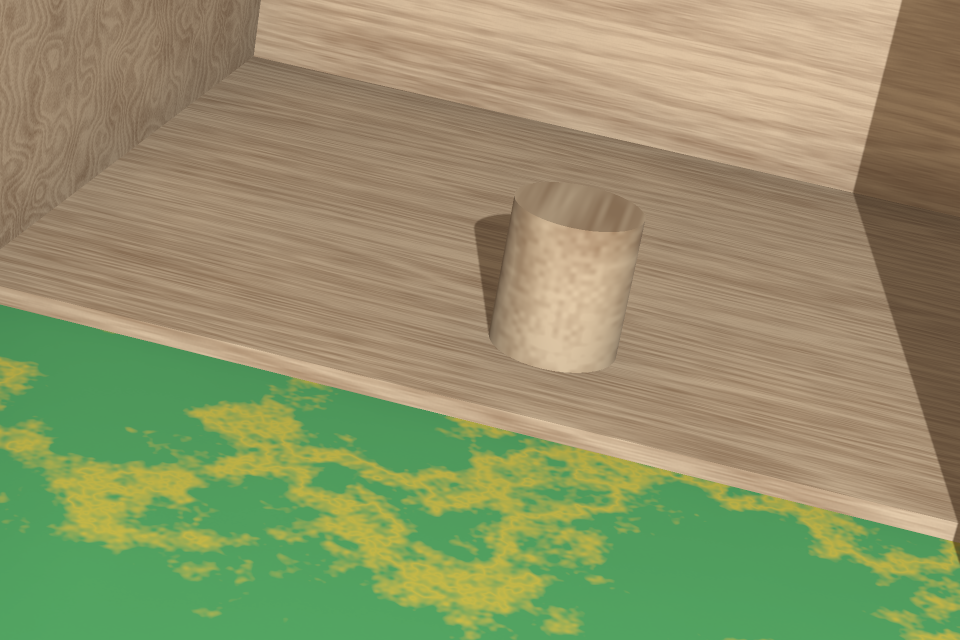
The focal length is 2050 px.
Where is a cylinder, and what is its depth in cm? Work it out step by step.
Location: (566, 276)
Endpoints: (547, 369), (584, 186)
Apparent size = √((584 − 547)² + (369 − 186)²) = 187 px
Actual size ≈ 6.1 cm
Depth = focal length × actual size / apparent size = 2050 × 6.1 / 187 = 66.9 cm
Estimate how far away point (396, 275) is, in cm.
68.7
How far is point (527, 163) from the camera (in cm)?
81.7
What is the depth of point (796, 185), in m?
0.850
